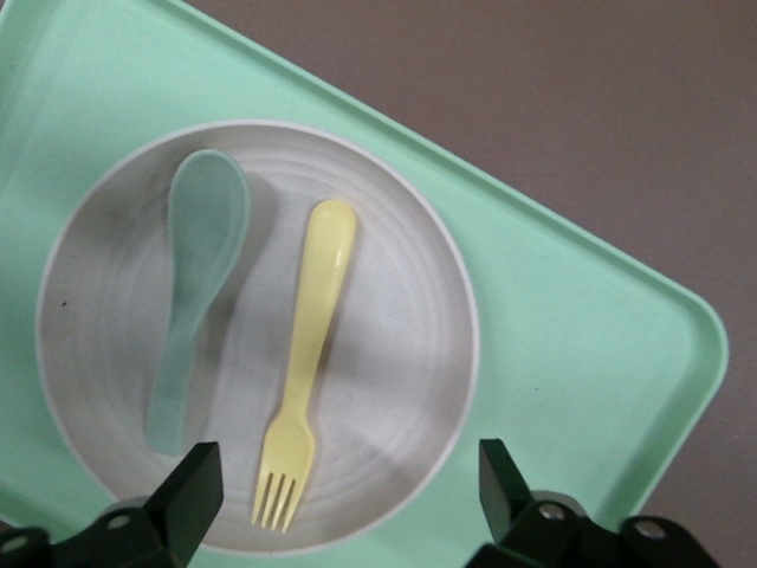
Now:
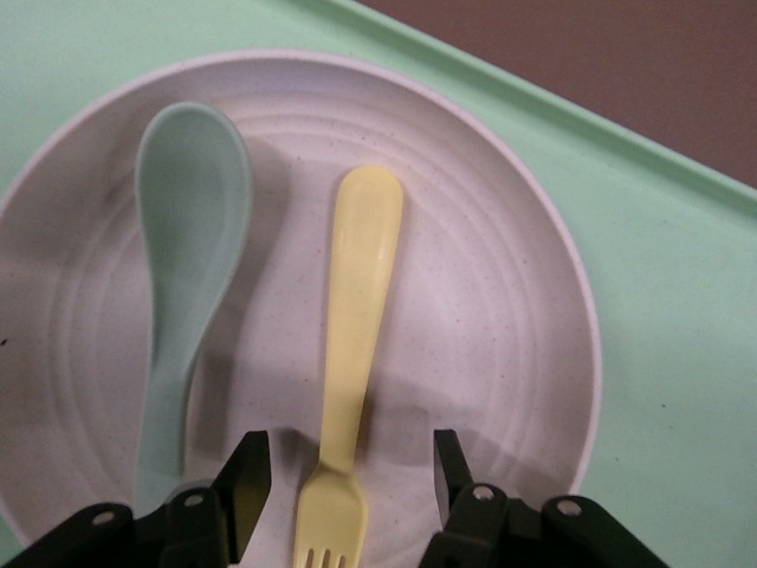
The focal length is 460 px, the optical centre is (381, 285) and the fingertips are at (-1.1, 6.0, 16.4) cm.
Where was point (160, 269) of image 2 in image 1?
[180, 261]
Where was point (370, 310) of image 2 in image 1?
[327, 302]
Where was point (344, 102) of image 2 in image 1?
[319, 155]
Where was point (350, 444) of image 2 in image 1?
[305, 398]
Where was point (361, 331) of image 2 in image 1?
[319, 316]
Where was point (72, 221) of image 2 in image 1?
[119, 222]
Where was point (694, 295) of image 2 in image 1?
[562, 310]
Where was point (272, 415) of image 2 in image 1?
[251, 371]
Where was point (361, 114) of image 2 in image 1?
[330, 164]
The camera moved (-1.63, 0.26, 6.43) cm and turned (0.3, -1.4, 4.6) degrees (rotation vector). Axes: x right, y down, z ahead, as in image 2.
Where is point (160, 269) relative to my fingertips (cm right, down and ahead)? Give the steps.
Match in image 1: (180, 261)
Lens distortion: small
With the camera's turn undone = (180, 261) rotated by (-0.3, 1.4, -4.6) degrees = (192, 279)
Shift in x = 192 - 160 = 32 px
Pixels from centre = 192 - 381 = -189 px
Depth = (focal length × move right - pixels from centre × move ahead) / shift = (460 × (-1.63) - (-189) × 6.43) / 32 = (-749.8 - (-1215.27)) / 32 = 465.47 / 32 = 14.5 cm
Right of the camera = (x - centre x) × depth / focal length = (160 - 381) × 14.5 / 460 = -7.0 cm
Down from the camera = (y - centre y) × depth / focal length = (269 - 285) × 14.5 / 460 = -0.5 cm
Offset = (right, down, depth) - fingertips = (-7.0, -0.5, 14.5) - (-1.1, 6.0, 16.4) = (-5.9, -6.5, -1.9) cm
Between the fingers? no
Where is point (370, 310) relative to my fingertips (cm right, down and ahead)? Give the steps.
Match in image 1: (327, 302)
Lens distortion: small
With the camera's turn undone = (327, 302) rotated by (-0.3, 1.4, -4.6) degrees = (340, 308)
Shift in x = 340 - 370 = -30 px
Pixels from centre = 340 - 381 = -41 px
Depth = (focal length × move right - pixels from centre × move ahead) / shift = (460 × (-1.63) - (-41) × 6.43) / (-30) = (-749.8 - (-263.63)) / (-30) = -486.17 / (-30) = 16.2 cm
Right of the camera = (x - centre x) × depth / focal length = (370 - 381) × 16.2 / 460 = -0.4 cm
Down from the camera = (y - centre y) × depth / focal length = (310 - 285) × 16.2 / 460 = 0.9 cm
Offset = (right, down, depth) - fingertips = (-0.4, 0.9, 16.2) - (-1.1, 6.0, 16.4) = (0.7, -5.1, -0.2) cm
Between the fingers? no
